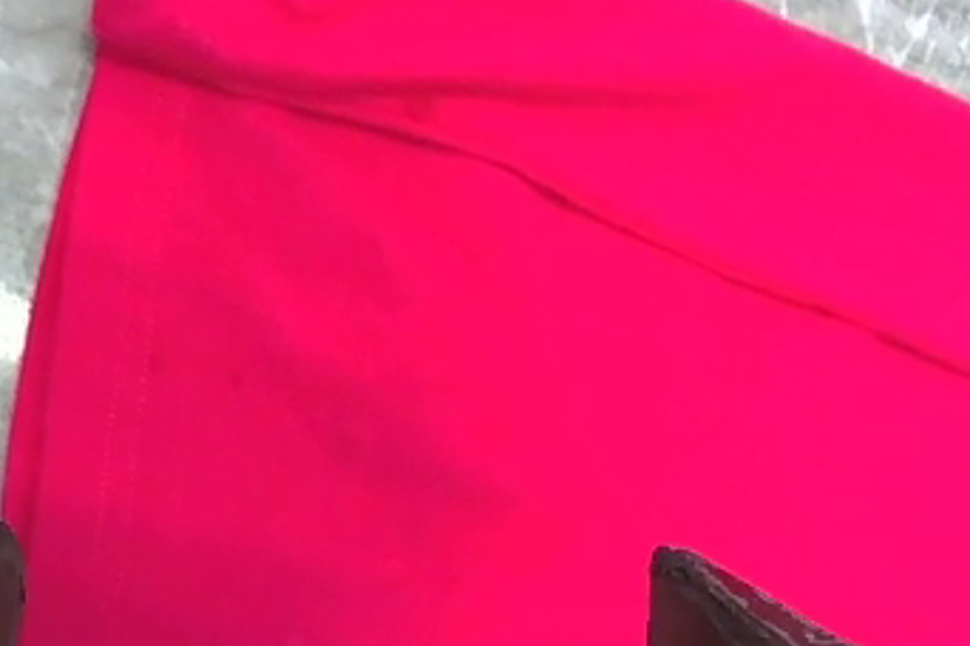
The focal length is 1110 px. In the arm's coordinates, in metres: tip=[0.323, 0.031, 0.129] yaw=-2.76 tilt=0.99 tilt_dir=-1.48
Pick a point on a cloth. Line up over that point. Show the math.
Cloth: pixel (489, 264)
Going straight down, the gripper lands at: (157, 533)
Error right in the picture ≈ 0.082 m
Error up in the picture ≈ 0.068 m
Picture right, in the arm's axes = (cos(yaw), sin(yaw)) = (cos(-2.76), sin(-2.76)) = (-0.928, -0.372)
Picture up, in the arm's axes = (-sin(yaw), cos(yaw)) = (0.372, -0.928)
Move = error right × picture right + error up × picture up = 0.082 × (-0.928, -0.372) + 0.068 × (0.372, -0.928) = (-0.051, -0.094) m
Target = tip + move = (0.323, 0.031) + (-0.051, -0.094) = (0.272, -0.063) m
Distance to move = √((-0.051)² + (-0.094)²) = 0.107 m
Lined up before the move (within 0.02 m)? 0.107 ≥ 0.02, so no
